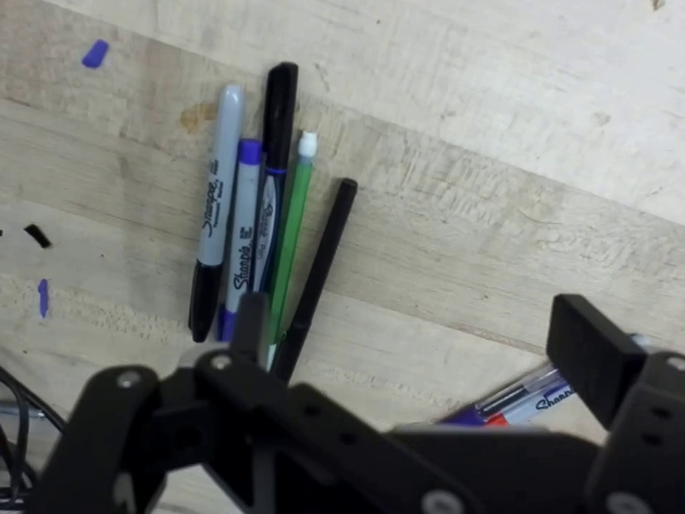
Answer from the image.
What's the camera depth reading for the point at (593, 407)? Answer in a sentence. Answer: From the viewpoint of this photo, the point at (593, 407) is 5.5 inches away.
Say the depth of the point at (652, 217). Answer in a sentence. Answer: The point at (652, 217) lies at roughly 10.2 inches from the camera.
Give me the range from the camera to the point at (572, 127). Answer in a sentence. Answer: Along the camera's viewing axis, the point at (572, 127) is 9.3 inches out.
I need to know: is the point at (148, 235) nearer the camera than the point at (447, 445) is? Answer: no
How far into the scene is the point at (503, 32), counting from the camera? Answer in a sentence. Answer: Measured from the camera, the point at (503, 32) is 8.6 inches away.
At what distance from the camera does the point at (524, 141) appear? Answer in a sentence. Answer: From where the picture was taken, the point at (524, 141) is about 9.4 inches away.
